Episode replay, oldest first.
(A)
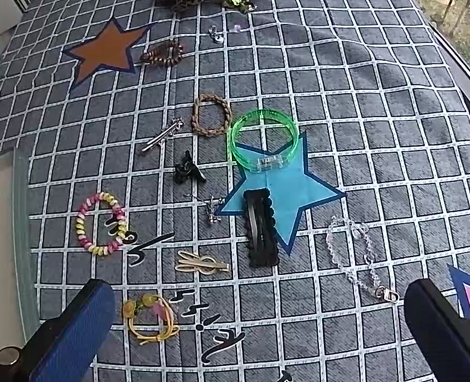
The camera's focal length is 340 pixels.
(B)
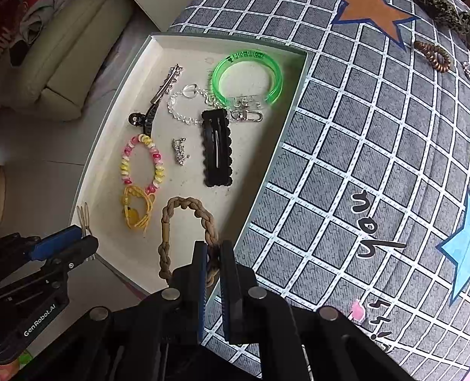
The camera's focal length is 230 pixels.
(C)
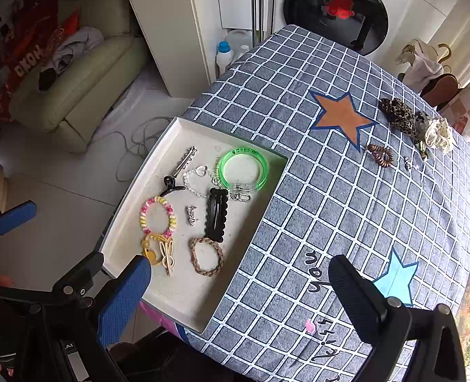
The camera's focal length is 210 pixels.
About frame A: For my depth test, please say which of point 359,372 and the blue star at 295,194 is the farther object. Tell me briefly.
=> The blue star at 295,194.
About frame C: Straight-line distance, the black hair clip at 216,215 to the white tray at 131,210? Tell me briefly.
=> Straight line: 0.155 m.
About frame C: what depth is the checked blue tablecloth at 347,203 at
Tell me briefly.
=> 0.321 m, roughly.
